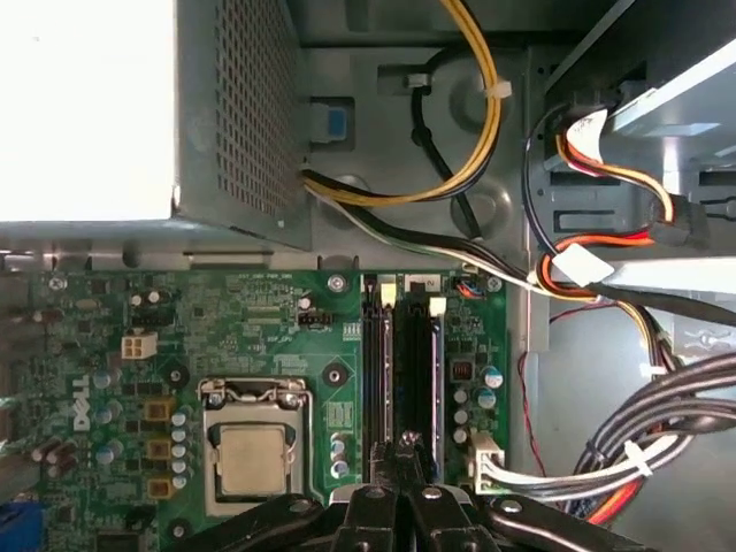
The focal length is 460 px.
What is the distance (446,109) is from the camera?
22.3cm

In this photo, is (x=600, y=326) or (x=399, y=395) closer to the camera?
(x=399, y=395)

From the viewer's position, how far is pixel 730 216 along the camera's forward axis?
21.7cm

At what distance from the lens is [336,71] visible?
22.4 cm

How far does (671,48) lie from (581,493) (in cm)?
14.7

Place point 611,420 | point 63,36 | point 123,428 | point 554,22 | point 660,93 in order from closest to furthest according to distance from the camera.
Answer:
point 63,36 < point 660,93 < point 611,420 < point 554,22 < point 123,428

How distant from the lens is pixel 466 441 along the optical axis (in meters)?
0.207

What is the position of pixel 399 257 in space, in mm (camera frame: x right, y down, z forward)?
(16, -12, 224)

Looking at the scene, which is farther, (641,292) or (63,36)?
(641,292)

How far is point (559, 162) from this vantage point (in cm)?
20.2

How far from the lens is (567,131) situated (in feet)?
0.551

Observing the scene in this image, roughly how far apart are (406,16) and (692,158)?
136 mm

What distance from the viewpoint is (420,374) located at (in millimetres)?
200

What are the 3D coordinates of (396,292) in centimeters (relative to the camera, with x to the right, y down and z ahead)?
(1.4, 0.5, 21.1)

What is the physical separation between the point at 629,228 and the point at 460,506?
174mm

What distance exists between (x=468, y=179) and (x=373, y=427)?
0.113 m

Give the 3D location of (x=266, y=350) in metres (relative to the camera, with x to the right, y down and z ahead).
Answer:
(-0.048, 0.032, 0.217)

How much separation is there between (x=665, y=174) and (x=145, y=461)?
0.943 feet

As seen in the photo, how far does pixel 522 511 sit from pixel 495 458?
0.096m

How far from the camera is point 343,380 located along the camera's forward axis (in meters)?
0.216

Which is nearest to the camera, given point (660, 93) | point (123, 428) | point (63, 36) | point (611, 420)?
point (63, 36)

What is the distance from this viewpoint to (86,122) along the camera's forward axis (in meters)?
0.071

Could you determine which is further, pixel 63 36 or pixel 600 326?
pixel 600 326
